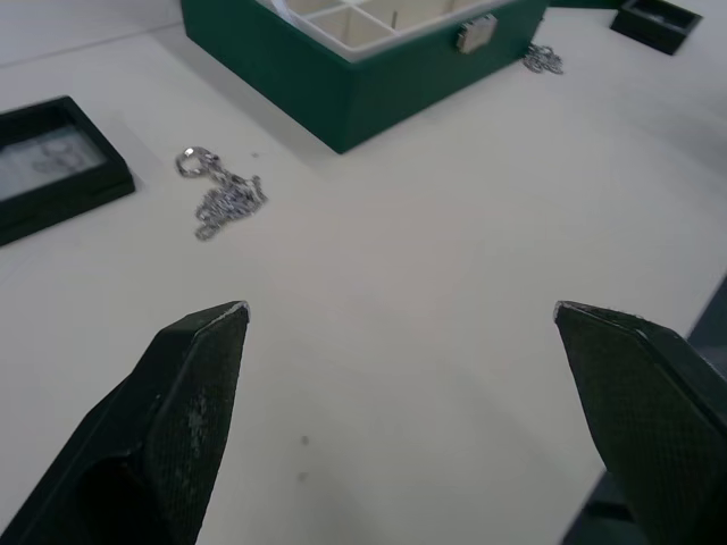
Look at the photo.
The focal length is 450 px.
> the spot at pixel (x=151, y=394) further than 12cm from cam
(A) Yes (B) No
(B) No
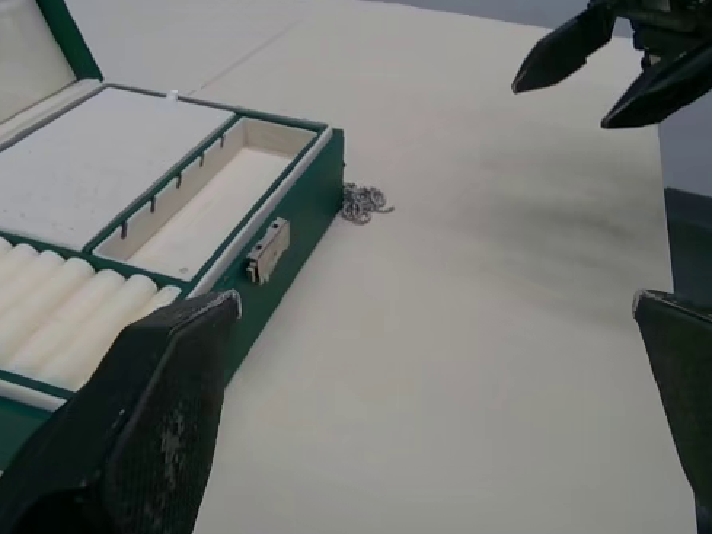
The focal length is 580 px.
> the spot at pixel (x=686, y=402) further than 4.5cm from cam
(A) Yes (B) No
(A) Yes
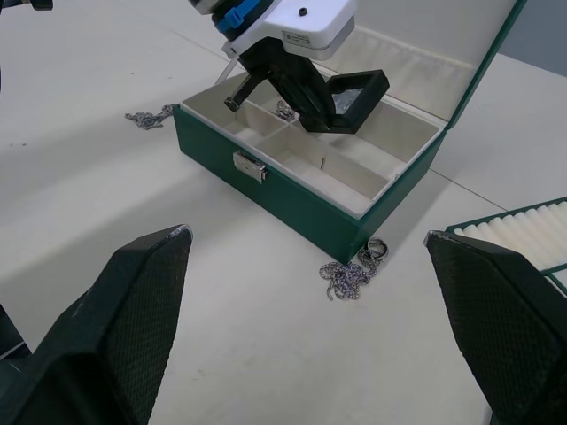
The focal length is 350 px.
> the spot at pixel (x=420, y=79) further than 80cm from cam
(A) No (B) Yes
(A) No
